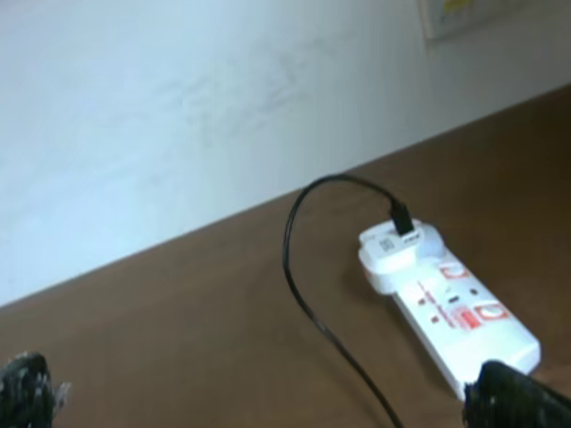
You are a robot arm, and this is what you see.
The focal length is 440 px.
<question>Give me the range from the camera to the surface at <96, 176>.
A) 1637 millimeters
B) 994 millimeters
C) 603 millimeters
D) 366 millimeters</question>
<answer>C</answer>
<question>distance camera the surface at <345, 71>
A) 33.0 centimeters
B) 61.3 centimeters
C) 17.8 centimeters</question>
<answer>B</answer>
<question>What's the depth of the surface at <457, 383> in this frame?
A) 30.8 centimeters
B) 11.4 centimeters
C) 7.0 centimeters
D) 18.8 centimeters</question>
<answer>A</answer>
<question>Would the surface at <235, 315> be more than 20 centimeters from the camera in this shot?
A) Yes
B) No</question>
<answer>A</answer>
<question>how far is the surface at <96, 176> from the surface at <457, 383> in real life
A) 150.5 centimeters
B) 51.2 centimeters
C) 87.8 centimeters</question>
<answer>B</answer>
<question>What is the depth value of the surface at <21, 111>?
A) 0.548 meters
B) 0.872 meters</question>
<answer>A</answer>
